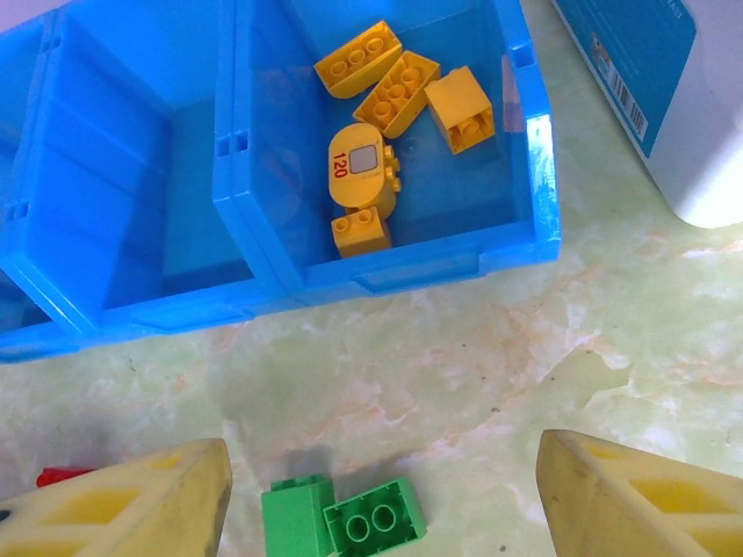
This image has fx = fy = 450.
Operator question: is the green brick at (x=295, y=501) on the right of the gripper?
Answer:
no
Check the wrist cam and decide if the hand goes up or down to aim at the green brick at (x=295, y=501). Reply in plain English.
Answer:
For the jaws to point directly at the green brick at (x=295, y=501), the camera frame direction is down.
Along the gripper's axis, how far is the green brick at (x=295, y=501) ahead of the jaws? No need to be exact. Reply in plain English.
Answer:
For the fingertips to be even with the green brick at (x=295, y=501), the arm must advance 11 cm.
